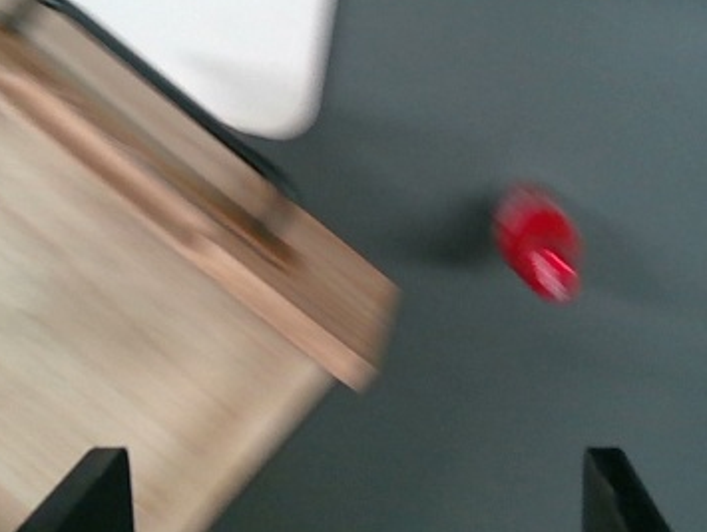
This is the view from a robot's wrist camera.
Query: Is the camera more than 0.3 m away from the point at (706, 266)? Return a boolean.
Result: True
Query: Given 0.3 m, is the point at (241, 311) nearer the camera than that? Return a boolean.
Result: False
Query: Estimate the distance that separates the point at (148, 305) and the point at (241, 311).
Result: The distance of the point at (148, 305) from the point at (241, 311) is about 0.050 m.
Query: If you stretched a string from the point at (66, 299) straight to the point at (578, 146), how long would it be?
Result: The Euclidean distance from the point at (66, 299) to the point at (578, 146) measures 0.408 m.
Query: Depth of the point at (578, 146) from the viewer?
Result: The point at (578, 146) lies at roughly 0.610 m from the camera.
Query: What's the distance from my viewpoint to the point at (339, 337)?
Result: The distance between the lens and the point at (339, 337) is 0.299 m.
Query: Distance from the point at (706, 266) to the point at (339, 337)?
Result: As the crow flies, the point at (339, 337) to the point at (706, 266) is 0.442 m.
